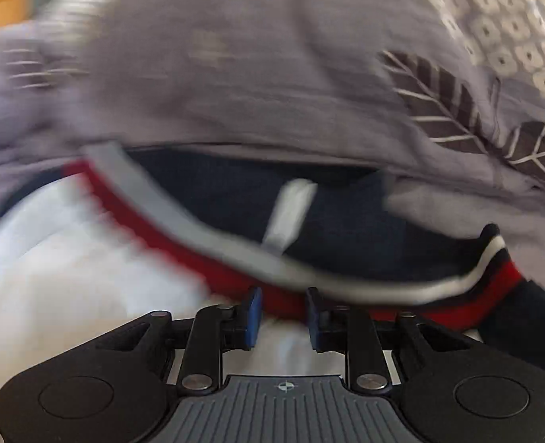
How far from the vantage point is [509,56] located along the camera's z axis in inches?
4.29

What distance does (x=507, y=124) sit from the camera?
129mm

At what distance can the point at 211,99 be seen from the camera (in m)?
0.196

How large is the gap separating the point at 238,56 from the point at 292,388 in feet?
0.618

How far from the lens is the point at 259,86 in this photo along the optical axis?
0.592 ft

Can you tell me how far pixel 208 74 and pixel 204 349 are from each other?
0.182 m

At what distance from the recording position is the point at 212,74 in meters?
0.187

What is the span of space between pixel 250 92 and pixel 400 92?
96 millimetres

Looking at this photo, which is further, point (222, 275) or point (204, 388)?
point (222, 275)

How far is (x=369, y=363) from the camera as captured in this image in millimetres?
62

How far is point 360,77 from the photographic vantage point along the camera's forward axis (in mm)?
153

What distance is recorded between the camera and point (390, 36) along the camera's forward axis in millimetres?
132

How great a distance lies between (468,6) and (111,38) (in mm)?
276

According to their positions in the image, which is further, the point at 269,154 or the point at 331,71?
the point at 269,154

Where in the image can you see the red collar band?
(208, 264)

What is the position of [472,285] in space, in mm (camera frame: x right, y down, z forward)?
(115, 37, 141)

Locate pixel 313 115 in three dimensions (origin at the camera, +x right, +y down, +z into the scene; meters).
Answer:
(0.025, -0.067, 0.178)

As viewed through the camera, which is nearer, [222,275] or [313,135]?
[222,275]
